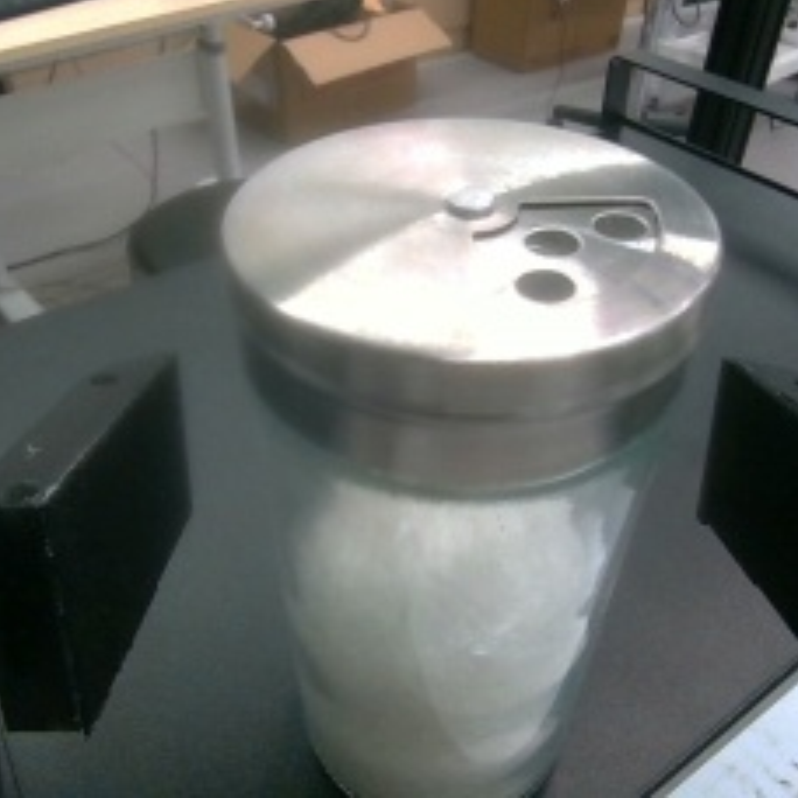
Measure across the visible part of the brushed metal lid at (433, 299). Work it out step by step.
True size ≈ 3.9 cm
Endpoints: (243, 299), (701, 299)
Apparent size = 701 - 243 = 458 px
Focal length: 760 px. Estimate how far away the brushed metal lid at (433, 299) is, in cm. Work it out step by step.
Distance from the camera = focal length * true size / apparent size = 760 * 3.9 / 458 = 6.5 cm
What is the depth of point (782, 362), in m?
0.211
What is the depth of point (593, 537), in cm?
8.0
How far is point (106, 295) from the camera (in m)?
0.239
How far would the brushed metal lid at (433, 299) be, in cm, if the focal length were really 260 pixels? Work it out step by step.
Distance from the camera = focal length * true size / apparent size = 260 * 3.9 / 458 = 2.2 cm
